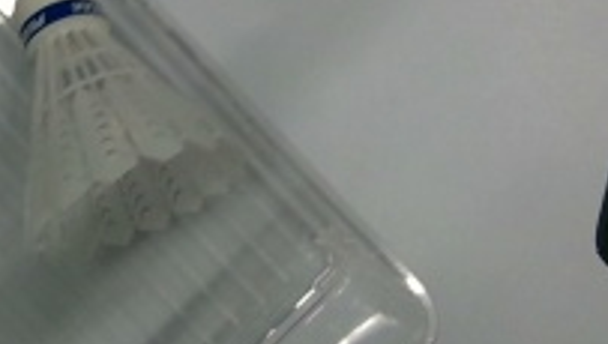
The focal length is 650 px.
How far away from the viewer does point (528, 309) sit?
0.231m

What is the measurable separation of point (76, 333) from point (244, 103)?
91 mm

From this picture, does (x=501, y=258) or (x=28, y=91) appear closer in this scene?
(x=28, y=91)

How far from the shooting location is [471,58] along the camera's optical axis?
0.224 metres

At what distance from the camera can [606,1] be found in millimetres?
231

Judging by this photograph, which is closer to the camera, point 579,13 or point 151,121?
point 151,121

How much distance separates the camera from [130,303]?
20.8 cm

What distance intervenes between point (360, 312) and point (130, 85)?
10.5 centimetres

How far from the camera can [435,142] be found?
223 mm

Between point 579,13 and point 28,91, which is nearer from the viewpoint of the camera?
point 28,91

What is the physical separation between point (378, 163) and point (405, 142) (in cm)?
1.1

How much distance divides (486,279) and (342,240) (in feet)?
0.162

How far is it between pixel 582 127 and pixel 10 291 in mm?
196

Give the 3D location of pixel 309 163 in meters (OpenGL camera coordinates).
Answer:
(0.001, 0.003, -0.216)

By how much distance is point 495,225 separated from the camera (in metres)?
0.228

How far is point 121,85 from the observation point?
0.669ft

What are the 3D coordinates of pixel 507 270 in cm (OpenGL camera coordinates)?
(6.6, -3.2, -22.9)

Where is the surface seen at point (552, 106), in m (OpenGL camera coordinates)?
(0.082, 0.023, -0.229)

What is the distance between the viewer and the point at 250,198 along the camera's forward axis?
21.3 cm

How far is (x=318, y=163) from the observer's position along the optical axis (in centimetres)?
21.7

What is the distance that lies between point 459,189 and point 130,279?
0.366ft
